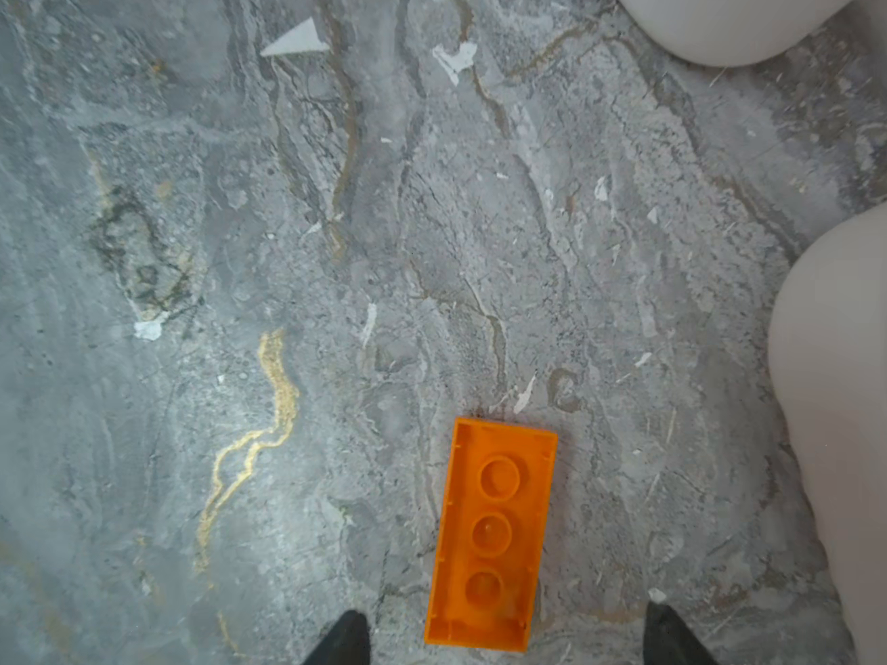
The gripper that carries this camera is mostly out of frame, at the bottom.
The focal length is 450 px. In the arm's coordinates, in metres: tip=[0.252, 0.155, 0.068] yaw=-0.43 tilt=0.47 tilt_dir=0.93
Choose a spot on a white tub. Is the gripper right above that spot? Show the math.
White tub: pixel (860, 299)
Spot straight below the gripper: (482, 549)
Offset right in the image ≈ 0.088 m
Offset up in the image ≈ 0.067 m
Image right, in the arm's axes = (cos(yaw), sin(yaw)) = (cos(-0.43), sin(-0.43)) = (0.909, -0.417)
Image up, in the arm's axes = (-sin(yaw), cos(yaw)) = (0.417, 0.909)
Move = offset right * image right + offset up * image up = 0.088 * (0.909, -0.417) + 0.067 * (0.417, 0.909) = (0.108, 0.024) m
Goal = tip + move = (0.252, 0.155) + (0.108, 0.024) = (0.360, 0.179) m
Length of the move = sqrt(0.108^2 + 0.024^2) = 0.111 m
Lined up (within 0.02 m)? 0.111 >= 0.02, so no
